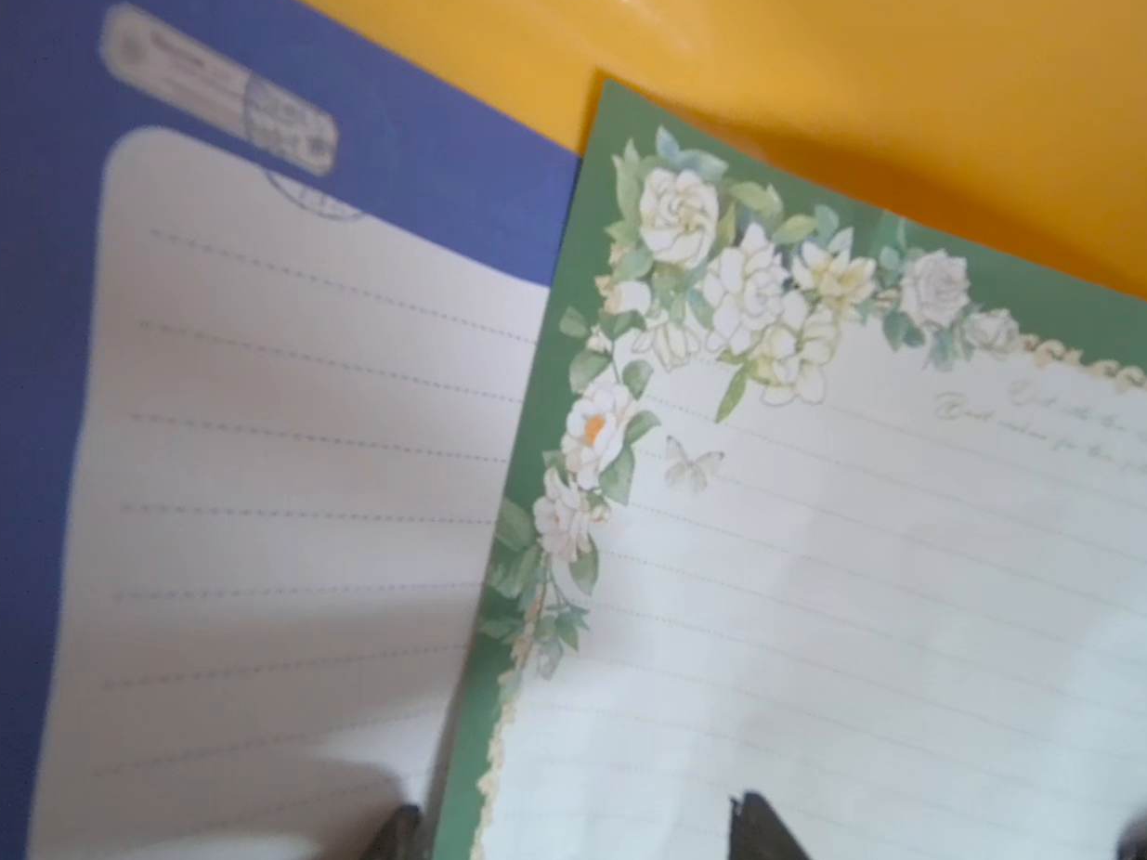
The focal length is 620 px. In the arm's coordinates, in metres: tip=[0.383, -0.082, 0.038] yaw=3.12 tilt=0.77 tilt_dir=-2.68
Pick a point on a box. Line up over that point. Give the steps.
Box: at (814, 24)
Going straight down, the gripper lands at: (542, 793)
Error right in the picture ≈ 0.042 m
Error up in the picture ≈ 0.115 m
Picture right, in the arm's axes = (cos(yaw), sin(yaw)) = (cos(3.12), sin(3.12)) = (-1.000, 0.022)
Picture up, in the arm's axes = (-sin(yaw), cos(yaw)) = (-0.022, -1.000)
Move = error right × picture right + error up × picture up = 0.042 × (-1.000, 0.022) + 0.115 × (-0.022, -1.000) = (-0.045, -0.114) m
Goal = tip + move = (0.383, -0.082) + (-0.045, -0.114) = (0.338, -0.196) m
Distance to move = √((-0.045)² + (-0.114)²) = 0.123 m
Already lined up (within 0.02 m)? 0.123 ≥ 0.02, so no
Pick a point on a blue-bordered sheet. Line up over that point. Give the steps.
Blue-bordered sheet: at (23, 381)
Going straight down, the gripper lands at: (542, 793)
Error right in the picture ≈ -0.057 m
Error up in the picture ≈ 0.063 m
Picture right, in the arm's axes = (cos(yaw), sin(yaw)) = (cos(3.12), sin(3.12)) = (-1.000, 0.022)
Picture up, in the arm's axes = (-sin(yaw), cos(yaw)) = (-0.022, -1.000)
Move = error right × picture right + error up × picture up = -0.057 × (-1.000, 0.022) + 0.063 × (-0.022, -1.000) = (0.056, -0.064) m
Goal = tip + move = (0.383, -0.082) + (0.056, -0.064) = (0.439, -0.146) m
Distance to move = √(0.056² + (-0.064)²) = 0.085 m
Already lined up (within 0.02 m)? 0.085 ≥ 0.02, so no
